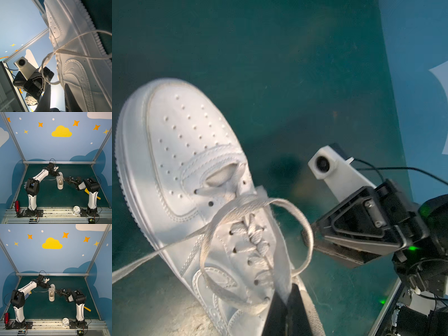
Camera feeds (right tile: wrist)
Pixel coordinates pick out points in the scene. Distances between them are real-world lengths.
spatial distance point (146, 17) to point (367, 319)	57.0 centimeters
point (146, 17) camera distance	18.9 centimeters
distance camera to point (292, 296)	7.9 centimeters
point (292, 296) distance from point (404, 25)	65.4 centimeters
point (367, 319) distance from lens	37.9 centimeters
